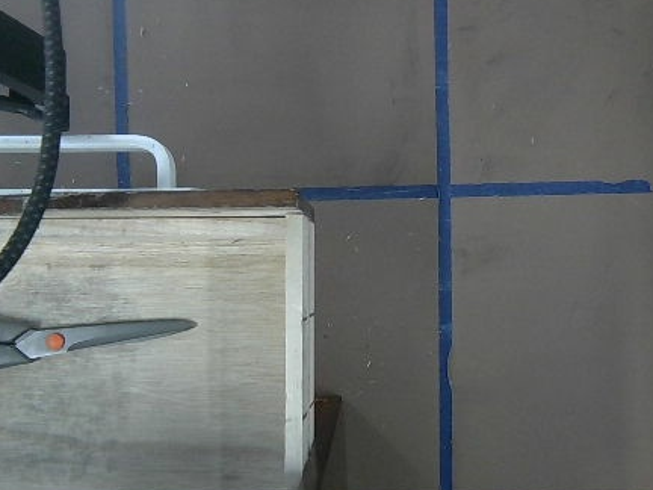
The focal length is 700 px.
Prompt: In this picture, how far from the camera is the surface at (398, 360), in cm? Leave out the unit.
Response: 53.6

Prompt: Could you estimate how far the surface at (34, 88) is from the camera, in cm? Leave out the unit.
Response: 32.6

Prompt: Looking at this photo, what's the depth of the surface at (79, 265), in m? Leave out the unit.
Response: 0.428

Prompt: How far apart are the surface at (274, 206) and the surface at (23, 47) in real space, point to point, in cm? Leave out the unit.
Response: 13.3

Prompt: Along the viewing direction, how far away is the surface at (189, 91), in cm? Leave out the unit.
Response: 54.4

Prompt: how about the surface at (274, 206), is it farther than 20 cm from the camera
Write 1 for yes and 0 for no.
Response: 1

